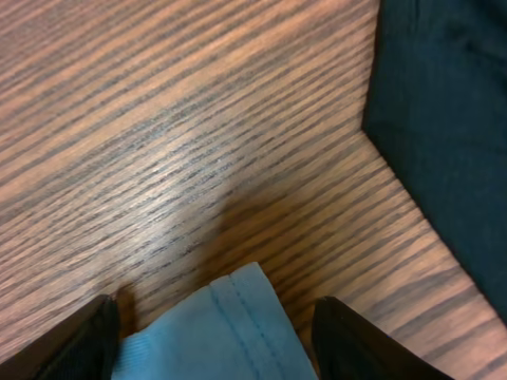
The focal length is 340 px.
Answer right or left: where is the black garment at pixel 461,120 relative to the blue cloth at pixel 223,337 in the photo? Right.
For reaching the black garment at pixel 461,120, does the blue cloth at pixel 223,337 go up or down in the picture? Up.
